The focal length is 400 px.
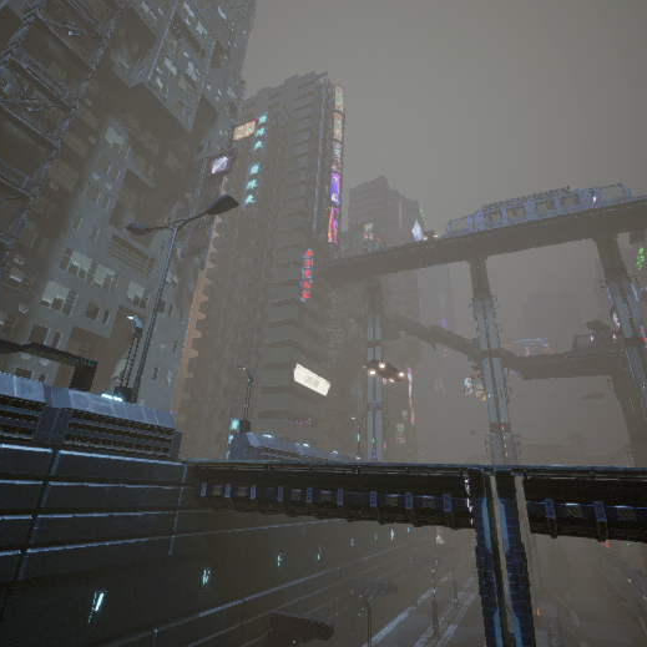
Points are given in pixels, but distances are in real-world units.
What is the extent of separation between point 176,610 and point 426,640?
91.6ft

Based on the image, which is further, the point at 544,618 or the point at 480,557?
the point at 544,618

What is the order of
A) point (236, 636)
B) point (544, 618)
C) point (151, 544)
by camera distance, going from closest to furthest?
1. point (151, 544)
2. point (236, 636)
3. point (544, 618)

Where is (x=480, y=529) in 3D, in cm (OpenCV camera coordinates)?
(517, 671, 1354)

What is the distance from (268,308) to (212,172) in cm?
2121

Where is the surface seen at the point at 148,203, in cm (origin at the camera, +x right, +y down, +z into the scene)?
(-1872, -1295, 4221)

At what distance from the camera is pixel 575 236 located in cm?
4908

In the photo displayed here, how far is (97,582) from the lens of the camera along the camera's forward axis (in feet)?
48.4

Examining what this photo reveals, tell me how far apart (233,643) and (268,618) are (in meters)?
3.06

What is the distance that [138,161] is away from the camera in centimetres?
3610

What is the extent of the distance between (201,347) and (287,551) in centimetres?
3488

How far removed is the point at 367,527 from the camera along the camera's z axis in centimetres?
3802

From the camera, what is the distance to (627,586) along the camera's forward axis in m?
43.4

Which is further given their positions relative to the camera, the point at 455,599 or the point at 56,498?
the point at 455,599

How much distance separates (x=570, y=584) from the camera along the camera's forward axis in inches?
2363

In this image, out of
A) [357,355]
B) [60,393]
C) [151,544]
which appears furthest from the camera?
[357,355]

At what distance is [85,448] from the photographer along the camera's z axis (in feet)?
51.5

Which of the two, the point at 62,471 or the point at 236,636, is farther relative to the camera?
the point at 236,636

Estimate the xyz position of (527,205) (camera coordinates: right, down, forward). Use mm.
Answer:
(25911, -15134, 49374)

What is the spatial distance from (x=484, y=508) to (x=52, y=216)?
3206 cm

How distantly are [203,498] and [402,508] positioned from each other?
8981 millimetres

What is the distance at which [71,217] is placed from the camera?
1169 inches

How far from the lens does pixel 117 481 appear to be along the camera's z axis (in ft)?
51.7
